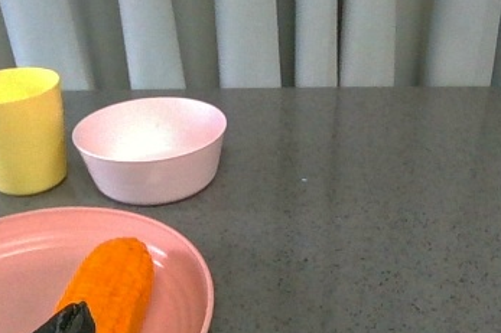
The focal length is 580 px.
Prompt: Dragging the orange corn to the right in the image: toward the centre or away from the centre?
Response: Toward the centre.

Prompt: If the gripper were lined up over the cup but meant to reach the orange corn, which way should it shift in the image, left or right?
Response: Right.

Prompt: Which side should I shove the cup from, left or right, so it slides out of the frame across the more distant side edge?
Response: Left.

